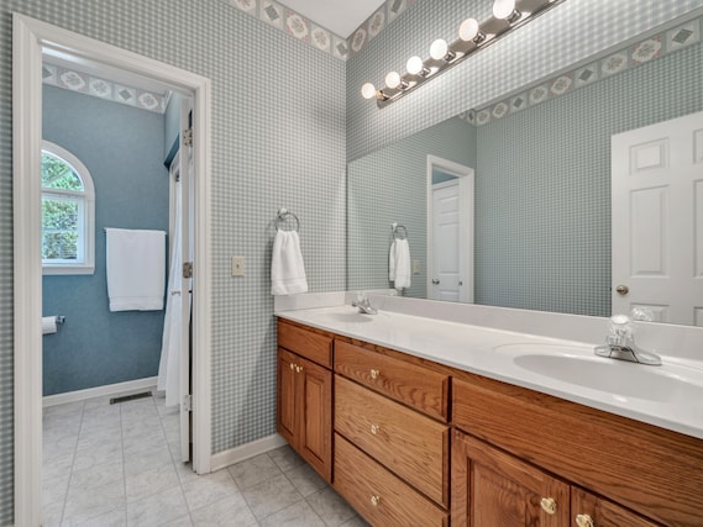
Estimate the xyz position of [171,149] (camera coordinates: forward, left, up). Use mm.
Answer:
(2531, 1435, 902)

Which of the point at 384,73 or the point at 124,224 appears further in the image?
the point at 124,224

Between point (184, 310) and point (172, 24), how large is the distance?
139 cm

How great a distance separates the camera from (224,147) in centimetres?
166

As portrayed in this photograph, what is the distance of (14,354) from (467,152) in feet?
6.61

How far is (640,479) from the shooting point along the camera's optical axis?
0.60 metres

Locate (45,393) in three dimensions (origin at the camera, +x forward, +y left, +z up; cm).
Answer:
(238, 231, -98)

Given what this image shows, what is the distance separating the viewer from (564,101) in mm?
1199

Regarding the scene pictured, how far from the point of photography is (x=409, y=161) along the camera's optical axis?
1794 millimetres

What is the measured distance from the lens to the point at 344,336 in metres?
1.31

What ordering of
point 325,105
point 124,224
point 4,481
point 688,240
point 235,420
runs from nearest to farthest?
point 688,240 < point 4,481 < point 235,420 < point 325,105 < point 124,224

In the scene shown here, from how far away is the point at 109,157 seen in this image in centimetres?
266

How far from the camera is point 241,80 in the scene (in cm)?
172

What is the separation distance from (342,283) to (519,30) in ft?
5.07

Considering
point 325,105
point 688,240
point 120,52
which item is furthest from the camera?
point 325,105

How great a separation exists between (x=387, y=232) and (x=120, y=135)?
8.18 feet

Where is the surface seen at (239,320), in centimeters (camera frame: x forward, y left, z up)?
(172, 60, -30)

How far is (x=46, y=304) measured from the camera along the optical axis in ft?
8.00

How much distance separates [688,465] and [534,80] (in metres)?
1.28

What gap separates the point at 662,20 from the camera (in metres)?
0.98

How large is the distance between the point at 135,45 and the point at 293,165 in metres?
0.89

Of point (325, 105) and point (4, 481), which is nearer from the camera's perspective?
point (4, 481)
